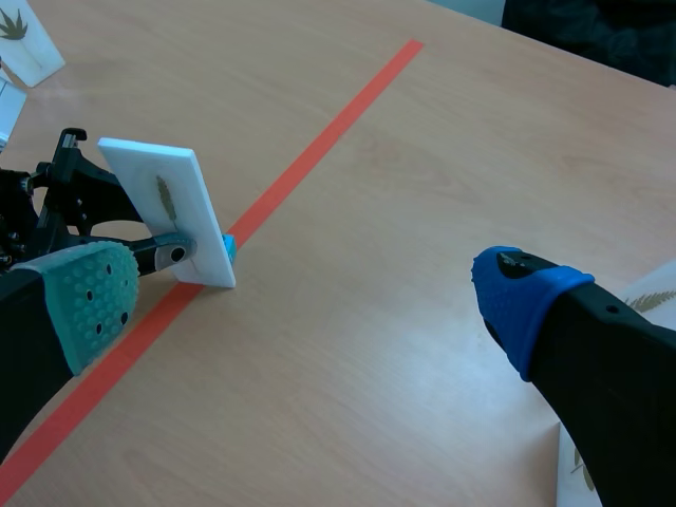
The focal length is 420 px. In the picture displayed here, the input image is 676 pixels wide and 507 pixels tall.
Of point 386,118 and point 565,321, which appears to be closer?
point 565,321

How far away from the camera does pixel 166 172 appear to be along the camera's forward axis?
0.226 metres

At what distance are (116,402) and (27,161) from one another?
10.18 inches

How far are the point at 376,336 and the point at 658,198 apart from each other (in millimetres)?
326

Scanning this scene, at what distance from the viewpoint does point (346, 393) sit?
0.978 feet

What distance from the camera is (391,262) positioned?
0.354 meters

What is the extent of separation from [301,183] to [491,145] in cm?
20.4

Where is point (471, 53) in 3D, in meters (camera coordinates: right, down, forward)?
(0.158, -0.247, 0.509)

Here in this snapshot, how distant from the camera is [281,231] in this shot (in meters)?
0.362

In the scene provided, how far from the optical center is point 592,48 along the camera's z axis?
0.662 meters

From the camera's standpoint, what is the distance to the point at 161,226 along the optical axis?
0.886 ft

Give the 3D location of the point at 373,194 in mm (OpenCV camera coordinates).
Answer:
(27, -53, 389)

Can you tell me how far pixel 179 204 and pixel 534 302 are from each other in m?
0.216

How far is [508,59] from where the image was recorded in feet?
1.664

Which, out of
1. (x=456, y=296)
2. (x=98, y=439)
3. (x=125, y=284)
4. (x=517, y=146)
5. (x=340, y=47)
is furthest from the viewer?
(x=340, y=47)

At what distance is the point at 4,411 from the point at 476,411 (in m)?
0.286

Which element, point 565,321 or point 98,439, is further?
point 98,439

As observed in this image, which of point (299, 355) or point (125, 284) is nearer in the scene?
point (125, 284)

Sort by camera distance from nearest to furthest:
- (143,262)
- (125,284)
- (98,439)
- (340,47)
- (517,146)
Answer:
1. (125,284)
2. (143,262)
3. (98,439)
4. (517,146)
5. (340,47)

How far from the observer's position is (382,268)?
35.1cm

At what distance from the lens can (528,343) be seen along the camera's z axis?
0.303 ft

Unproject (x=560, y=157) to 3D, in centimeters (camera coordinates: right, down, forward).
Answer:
(22.5, -9.8, 42.8)

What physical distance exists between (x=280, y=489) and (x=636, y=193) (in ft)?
1.387
